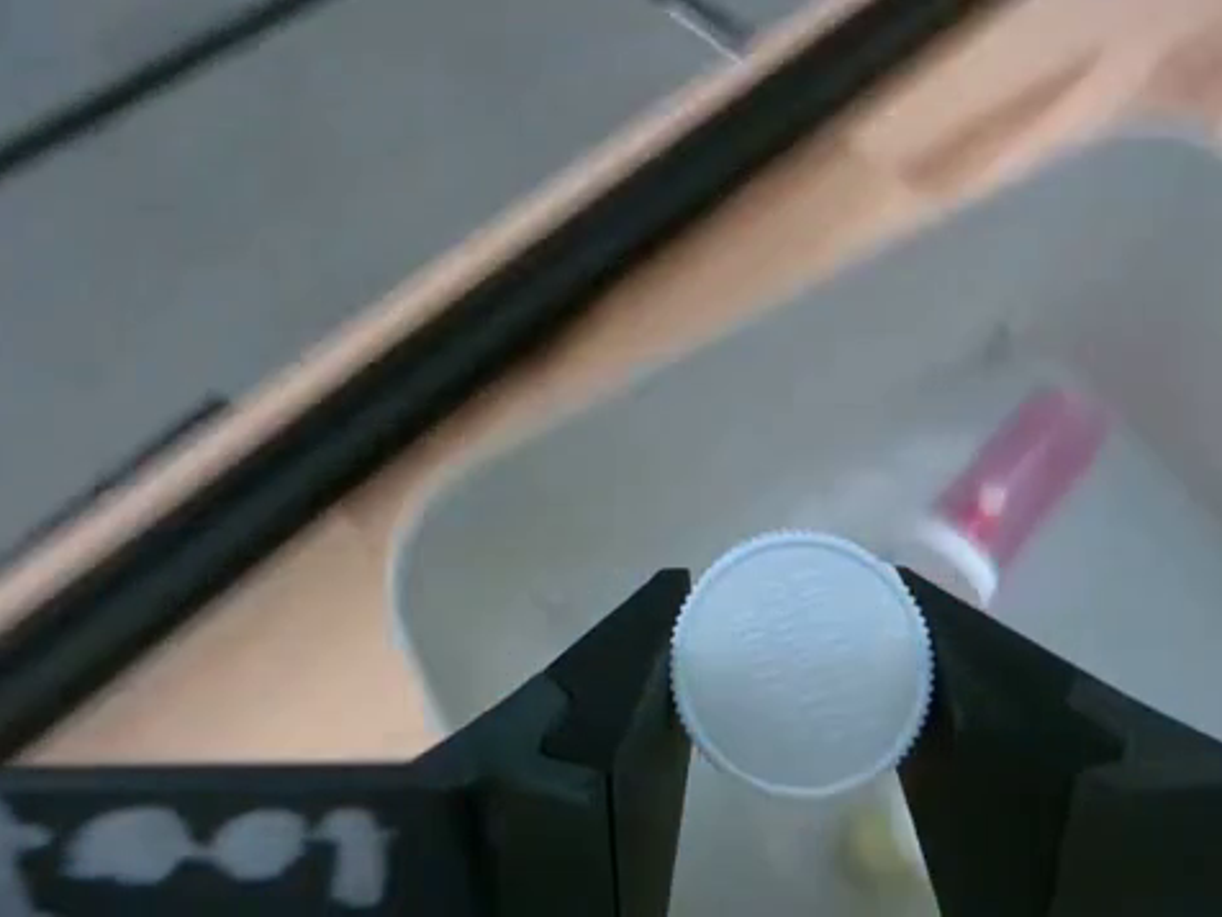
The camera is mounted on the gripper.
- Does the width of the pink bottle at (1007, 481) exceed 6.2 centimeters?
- no
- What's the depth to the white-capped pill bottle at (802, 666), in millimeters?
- Looks like 81 millimeters.
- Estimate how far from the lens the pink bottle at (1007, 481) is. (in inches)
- Roughly 9.0 inches from the viewpoint.
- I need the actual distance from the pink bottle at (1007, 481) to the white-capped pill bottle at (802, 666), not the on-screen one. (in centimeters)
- Best guess: 16.5 centimeters.
